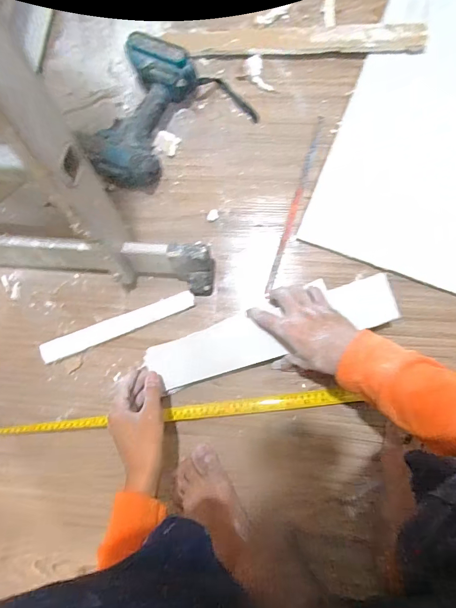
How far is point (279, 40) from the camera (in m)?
0.590
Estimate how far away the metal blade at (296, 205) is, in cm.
58.1
